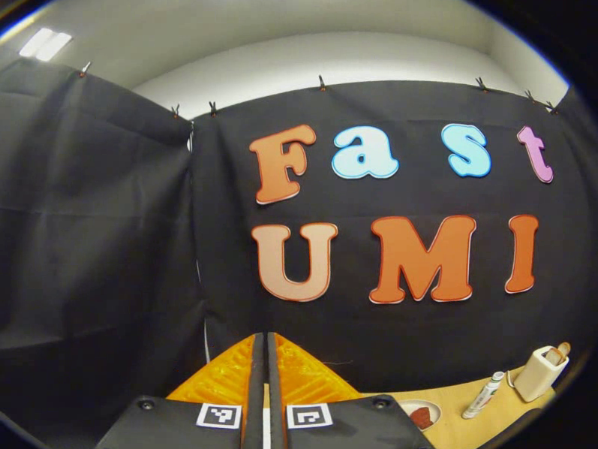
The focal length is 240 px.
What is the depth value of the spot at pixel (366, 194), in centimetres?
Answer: Around 78.2 centimetres.
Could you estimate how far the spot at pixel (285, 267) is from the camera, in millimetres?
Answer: Around 858 millimetres.
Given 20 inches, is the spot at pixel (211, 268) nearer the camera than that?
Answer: No.
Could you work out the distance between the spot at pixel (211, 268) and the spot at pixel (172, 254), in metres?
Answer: Around 0.206 metres.
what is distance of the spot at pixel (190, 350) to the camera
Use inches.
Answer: Around 33.5 inches.
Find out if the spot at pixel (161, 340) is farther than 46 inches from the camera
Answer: No.
